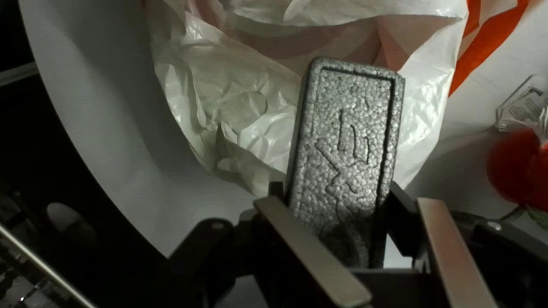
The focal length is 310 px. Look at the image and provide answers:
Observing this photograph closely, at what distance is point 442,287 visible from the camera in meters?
0.079

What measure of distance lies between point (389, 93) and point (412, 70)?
0.081 meters

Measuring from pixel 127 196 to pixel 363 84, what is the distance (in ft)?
1.815

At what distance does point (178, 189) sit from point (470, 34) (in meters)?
0.446

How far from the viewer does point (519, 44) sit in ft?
0.836

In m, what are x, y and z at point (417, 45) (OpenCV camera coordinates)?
(0.102, -0.080, 0.227)

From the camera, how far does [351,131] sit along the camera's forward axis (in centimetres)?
14.7

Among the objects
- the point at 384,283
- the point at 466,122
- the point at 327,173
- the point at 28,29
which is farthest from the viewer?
the point at 28,29

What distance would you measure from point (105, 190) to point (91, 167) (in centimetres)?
5.3

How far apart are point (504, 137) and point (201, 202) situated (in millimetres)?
415

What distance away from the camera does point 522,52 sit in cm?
25.7

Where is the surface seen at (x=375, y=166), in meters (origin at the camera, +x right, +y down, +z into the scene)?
(0.046, 0.005, 0.147)

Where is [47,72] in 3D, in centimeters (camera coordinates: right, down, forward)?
(-35.1, -12.8, 48.3)

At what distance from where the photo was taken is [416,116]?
0.720 ft

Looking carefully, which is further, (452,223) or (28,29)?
(28,29)

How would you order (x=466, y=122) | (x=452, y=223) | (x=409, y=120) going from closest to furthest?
(x=452, y=223) → (x=409, y=120) → (x=466, y=122)

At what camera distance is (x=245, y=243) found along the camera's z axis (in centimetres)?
11.4

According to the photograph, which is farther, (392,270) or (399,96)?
(399,96)

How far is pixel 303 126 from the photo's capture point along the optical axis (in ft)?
0.482

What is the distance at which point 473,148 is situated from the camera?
31.1cm

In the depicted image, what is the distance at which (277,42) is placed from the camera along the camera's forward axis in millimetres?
323

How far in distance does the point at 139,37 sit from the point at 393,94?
1.149 feet

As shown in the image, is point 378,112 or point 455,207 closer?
point 378,112
